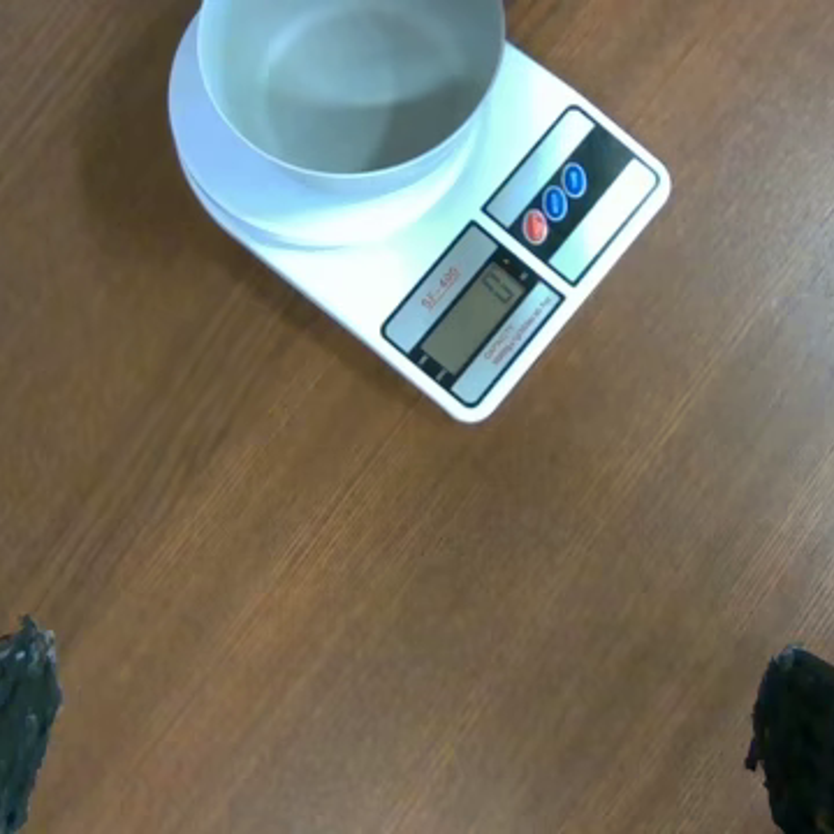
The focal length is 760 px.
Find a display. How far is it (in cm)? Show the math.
Location: (455, 339)
Edge pixels: (438, 360), (511, 276)
Apparent size = sqrt((511 - 438)^2 + (360 - 276)^2) = 111 px
Physical size: about 5.1 cm
Distance = focal length * physical size / apparent size = 760 * 5.1 / 111 = 34.9 cm
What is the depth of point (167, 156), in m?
0.38
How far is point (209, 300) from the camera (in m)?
0.37
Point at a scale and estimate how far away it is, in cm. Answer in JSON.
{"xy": [455, 265], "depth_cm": 34.1}
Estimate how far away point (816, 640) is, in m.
0.33
